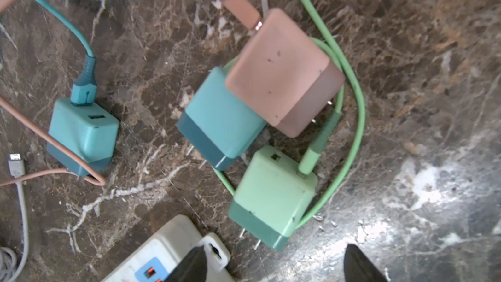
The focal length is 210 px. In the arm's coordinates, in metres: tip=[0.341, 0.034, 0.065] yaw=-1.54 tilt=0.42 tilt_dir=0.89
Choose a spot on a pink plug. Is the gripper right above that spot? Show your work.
Pink plug: at (280, 73)
Spot straight below the gripper: (288, 221)
Offset right in the image: about -0.002 m
Offset up in the image: about 0.075 m
Image right, in the arm's axes = (cos(yaw), sin(yaw)) = (cos(-1.54), sin(-1.54)) = (0.031, -1.000)
Image up, in the arm's axes = (-sin(yaw), cos(yaw)) = (1.000, 0.031)
Move = offset right * image right + offset up * image up = -0.002 * (0.031, -1.000) + 0.075 * (1.000, 0.031) = (0.075, 0.004) m
New position = tip + move = (0.341, 0.034) + (0.075, 0.004) = (0.416, 0.038) m
Length of the move = sqrt(0.075^2 + 0.004^2) = 0.075 m
Lined up (within 0.02 m)? 0.075 >= 0.02, so no
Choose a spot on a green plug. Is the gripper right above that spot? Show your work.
Green plug: at (272, 197)
Spot straight below the gripper: (288, 221)
Offset right in the image: about -0.009 m
Offset up in the image: about 0.012 m
Image right, in the arm's axes = (cos(yaw), sin(yaw)) = (cos(-1.54), sin(-1.54)) = (0.031, -1.000)
Image up, in the arm's axes = (-sin(yaw), cos(yaw)) = (1.000, 0.031)
Move = offset right * image right + offset up * image up = -0.009 * (0.031, -1.000) + 0.012 * (1.000, 0.031) = (0.012, 0.009) m
New position = tip + move = (0.341, 0.034) + (0.012, 0.009) = (0.353, 0.043) m
Length of the move = sqrt(0.012^2 + 0.009^2) = 0.015 m
Lined up (within 0.02 m)? 0.015 < 0.02, so yes
